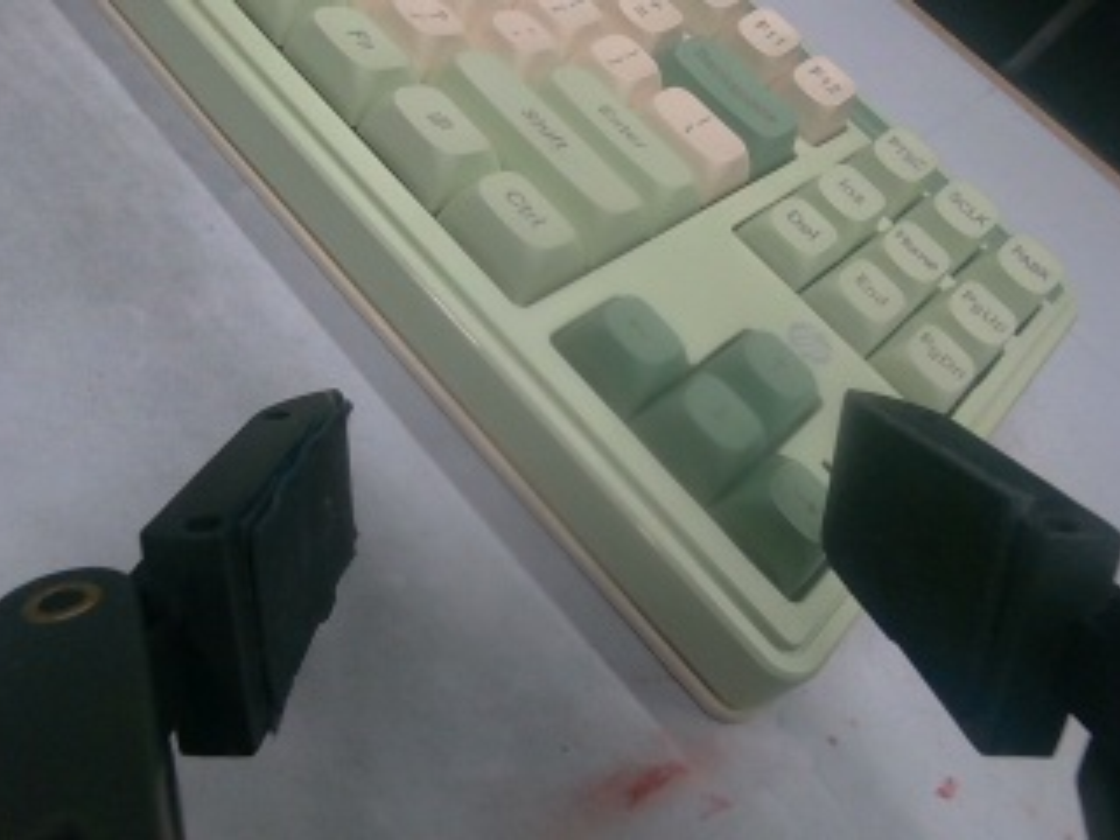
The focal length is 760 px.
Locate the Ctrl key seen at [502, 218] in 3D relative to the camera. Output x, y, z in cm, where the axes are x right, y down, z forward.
(-0.3, -3.4, 12.7)

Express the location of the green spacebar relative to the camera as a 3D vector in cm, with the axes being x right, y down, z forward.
(0.3, -5.0, 13.9)

